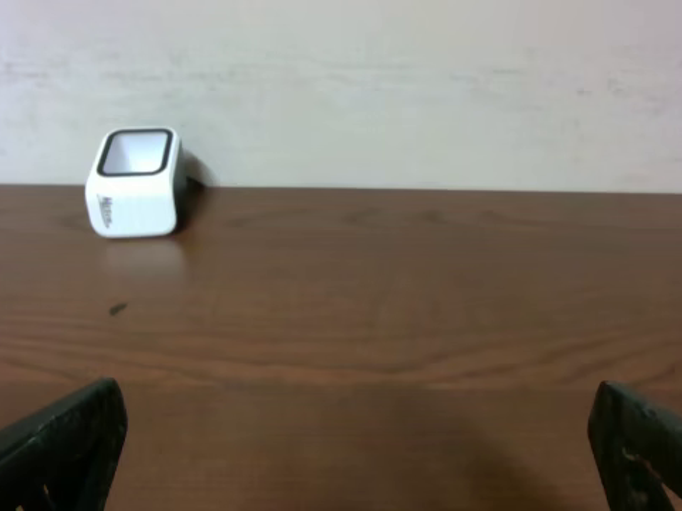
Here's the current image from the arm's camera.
### How far does the surface at (546,121) lie from the point of view of this shot?
56.3 cm

### What's the z-distance of the surface at (120,138) from the camera?
52.6 cm

### The surface at (257,449) from the surface at (546,121), distance?
50.4 cm

### Camera-wise, the surface at (257,449) or the surface at (307,303), which is closer?
the surface at (257,449)

### Camera distance of the surface at (542,415)?
29.8 cm

